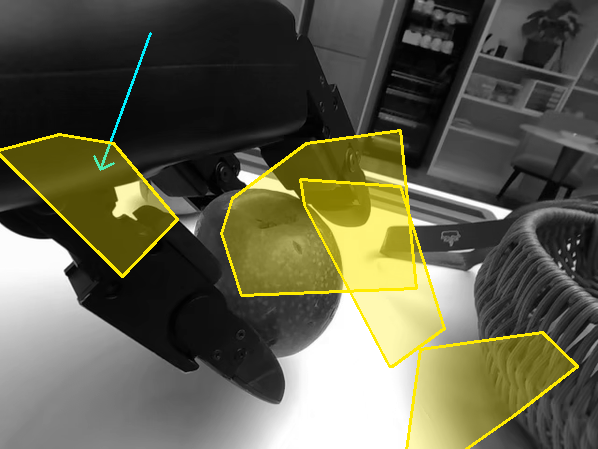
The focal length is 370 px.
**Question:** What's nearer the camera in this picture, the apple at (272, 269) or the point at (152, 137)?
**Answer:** the point at (152, 137)

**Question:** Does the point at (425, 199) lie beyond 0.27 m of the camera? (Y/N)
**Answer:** Y

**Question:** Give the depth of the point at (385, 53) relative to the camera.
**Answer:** about 3.332 m

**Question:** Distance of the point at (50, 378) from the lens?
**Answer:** about 0.160 m

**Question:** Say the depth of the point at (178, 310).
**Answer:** about 0.092 m

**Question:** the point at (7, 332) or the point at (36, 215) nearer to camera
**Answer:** the point at (36, 215)

